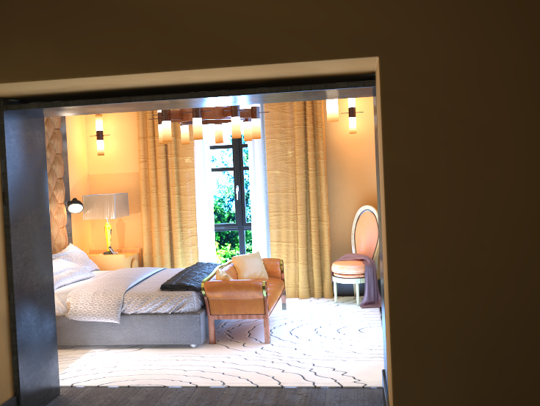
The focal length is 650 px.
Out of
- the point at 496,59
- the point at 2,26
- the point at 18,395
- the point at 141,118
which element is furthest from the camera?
the point at 141,118

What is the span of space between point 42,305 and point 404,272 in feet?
8.91

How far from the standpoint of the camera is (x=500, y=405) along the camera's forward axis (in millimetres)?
3437

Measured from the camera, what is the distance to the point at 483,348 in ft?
11.3

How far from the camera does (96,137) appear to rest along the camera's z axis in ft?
27.6

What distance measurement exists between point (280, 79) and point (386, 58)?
0.86 m

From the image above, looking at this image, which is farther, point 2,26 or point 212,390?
point 212,390

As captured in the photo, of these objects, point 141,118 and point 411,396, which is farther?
point 141,118

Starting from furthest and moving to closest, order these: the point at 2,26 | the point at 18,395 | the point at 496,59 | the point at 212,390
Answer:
1. the point at 212,390
2. the point at 18,395
3. the point at 2,26
4. the point at 496,59

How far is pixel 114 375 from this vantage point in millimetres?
5351

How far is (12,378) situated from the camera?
4363 millimetres

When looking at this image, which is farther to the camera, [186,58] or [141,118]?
[141,118]

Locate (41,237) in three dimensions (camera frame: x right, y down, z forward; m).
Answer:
(-1.68, 0.25, 4.76)

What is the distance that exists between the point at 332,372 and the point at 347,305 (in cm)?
251

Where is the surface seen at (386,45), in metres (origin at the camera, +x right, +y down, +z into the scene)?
(0.61, -0.82, 3.41)

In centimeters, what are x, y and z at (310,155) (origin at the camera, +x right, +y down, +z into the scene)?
(50, -59, 807)

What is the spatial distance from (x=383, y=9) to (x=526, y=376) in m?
2.04

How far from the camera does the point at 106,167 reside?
864 cm

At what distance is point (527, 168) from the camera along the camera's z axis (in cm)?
335

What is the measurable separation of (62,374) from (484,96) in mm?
4055

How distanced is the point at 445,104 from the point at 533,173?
0.57 meters

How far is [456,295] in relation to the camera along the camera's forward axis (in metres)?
3.43

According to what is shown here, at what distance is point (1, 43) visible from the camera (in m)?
3.68
